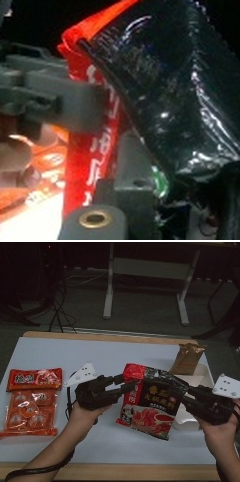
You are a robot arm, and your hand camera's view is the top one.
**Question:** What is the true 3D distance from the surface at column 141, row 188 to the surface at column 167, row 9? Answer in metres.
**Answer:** Around 0.079 metres.

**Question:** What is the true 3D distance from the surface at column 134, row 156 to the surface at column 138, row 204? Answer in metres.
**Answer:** Around 0.015 metres.

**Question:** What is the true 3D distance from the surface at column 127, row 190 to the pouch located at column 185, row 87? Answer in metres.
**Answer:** Around 0.030 metres.

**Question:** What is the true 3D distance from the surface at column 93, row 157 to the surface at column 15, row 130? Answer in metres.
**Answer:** Around 0.093 metres.

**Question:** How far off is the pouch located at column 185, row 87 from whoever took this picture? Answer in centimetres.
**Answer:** Looks like 9.1 centimetres.

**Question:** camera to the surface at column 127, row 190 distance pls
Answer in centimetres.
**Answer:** Around 7.4 centimetres.

